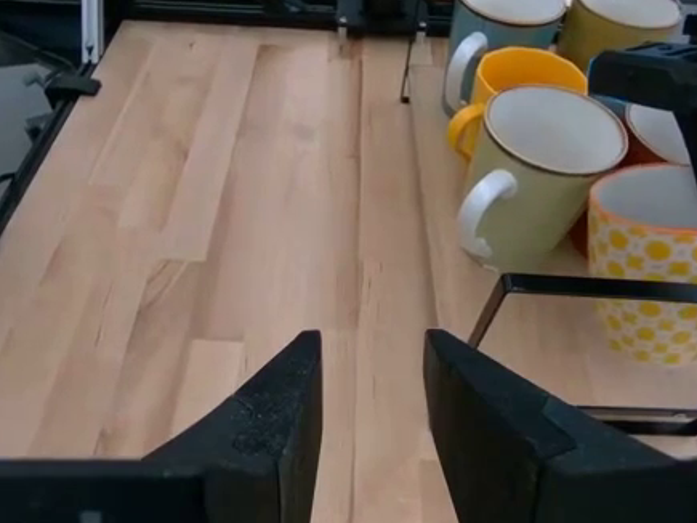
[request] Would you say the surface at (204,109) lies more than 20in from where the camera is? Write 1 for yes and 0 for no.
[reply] 1
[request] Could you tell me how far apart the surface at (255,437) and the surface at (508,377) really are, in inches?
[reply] ~1.7in
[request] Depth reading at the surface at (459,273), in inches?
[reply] ~17.0in
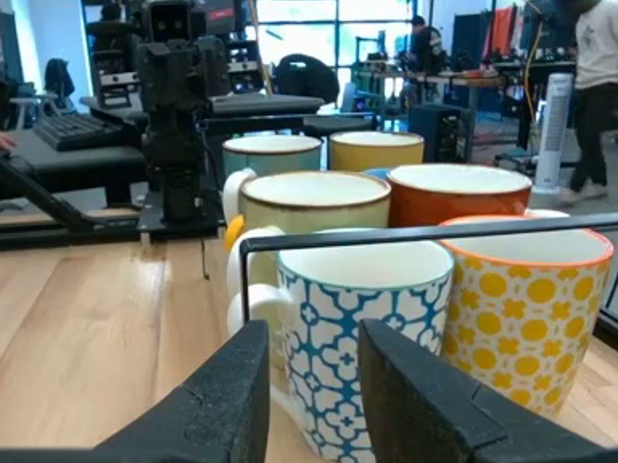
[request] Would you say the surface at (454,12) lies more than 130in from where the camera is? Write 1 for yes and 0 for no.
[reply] 1
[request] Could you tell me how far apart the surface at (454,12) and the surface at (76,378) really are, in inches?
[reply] ~245.0in
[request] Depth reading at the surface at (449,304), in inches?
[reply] ~10.8in
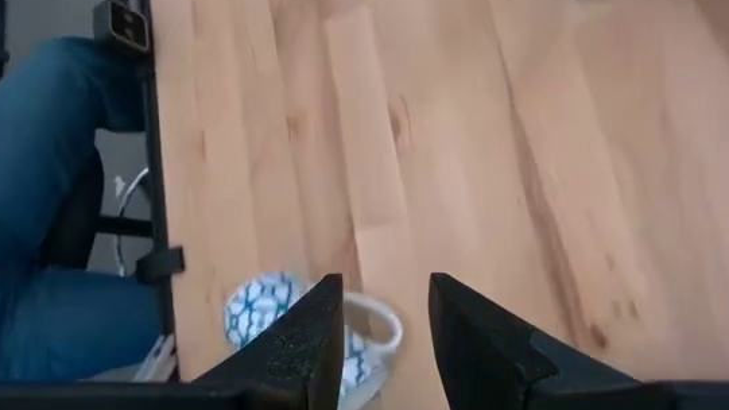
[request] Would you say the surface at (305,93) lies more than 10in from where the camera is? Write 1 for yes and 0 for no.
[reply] 1
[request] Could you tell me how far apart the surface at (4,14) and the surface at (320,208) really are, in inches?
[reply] ~99.2in
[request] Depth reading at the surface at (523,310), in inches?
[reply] ~11.9in
